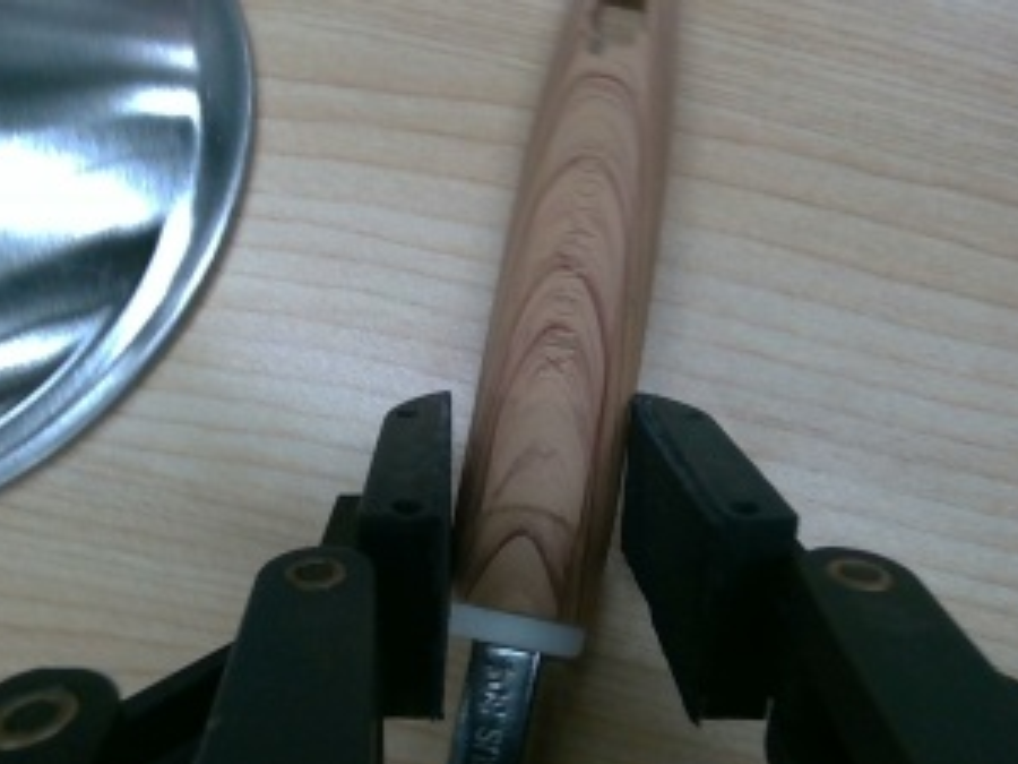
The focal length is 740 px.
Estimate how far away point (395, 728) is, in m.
0.111
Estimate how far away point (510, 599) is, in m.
0.085
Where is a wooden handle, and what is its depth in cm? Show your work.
Position in the image: (571, 300)
Edges: (499, 291), (643, 315)
Span in pixels = √((643 - 499)² + (315 - 291)²) = 146 px
True span ≈ 1.9 cm
Distance from the camera = focal length · true span / span in pixels = 740 · 1.9 / 146 = 9.6 cm
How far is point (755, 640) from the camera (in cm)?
7.4
